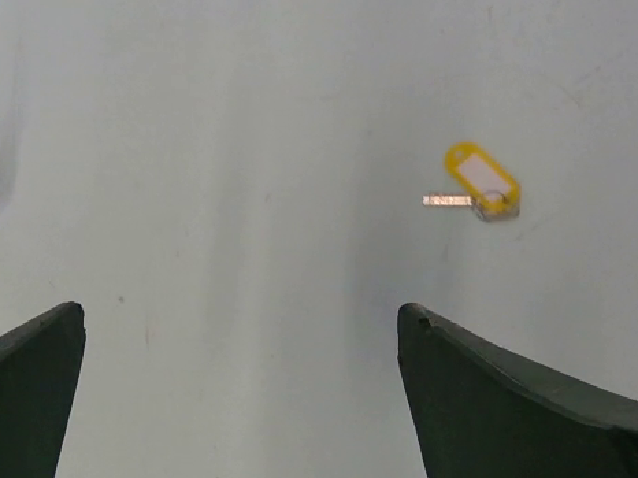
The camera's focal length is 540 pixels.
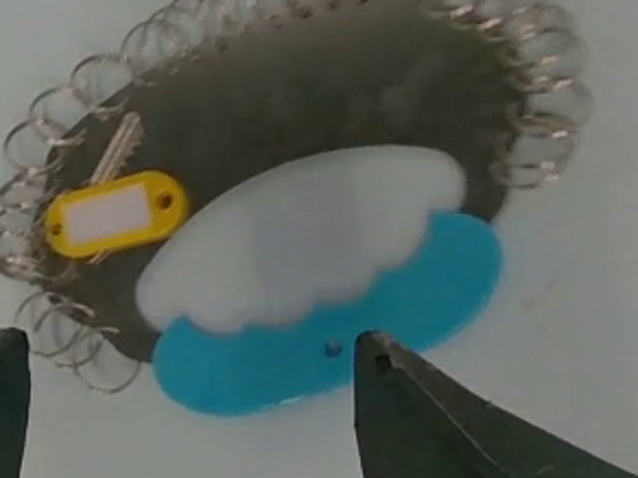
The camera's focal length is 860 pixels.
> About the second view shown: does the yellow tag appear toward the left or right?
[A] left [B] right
[A] left
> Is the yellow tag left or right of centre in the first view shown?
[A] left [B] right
[B] right
